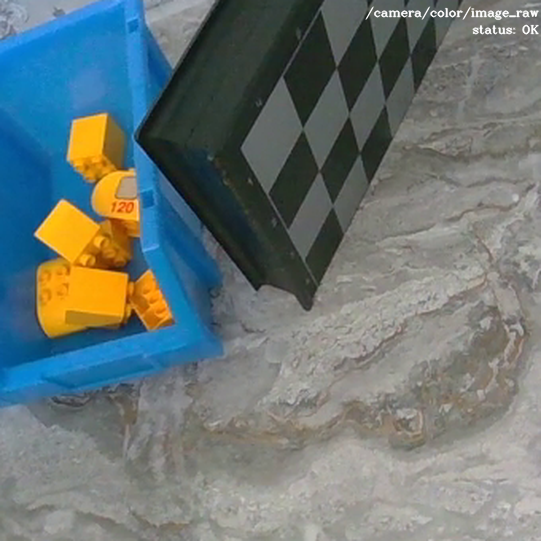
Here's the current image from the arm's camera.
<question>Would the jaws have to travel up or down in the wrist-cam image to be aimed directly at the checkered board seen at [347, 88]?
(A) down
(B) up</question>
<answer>(B) up</answer>
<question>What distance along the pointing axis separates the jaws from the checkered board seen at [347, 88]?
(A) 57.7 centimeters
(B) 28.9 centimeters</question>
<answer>(B) 28.9 centimeters</answer>
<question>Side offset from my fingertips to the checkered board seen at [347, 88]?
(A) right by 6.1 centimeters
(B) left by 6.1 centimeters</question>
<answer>(A) right by 6.1 centimeters</answer>
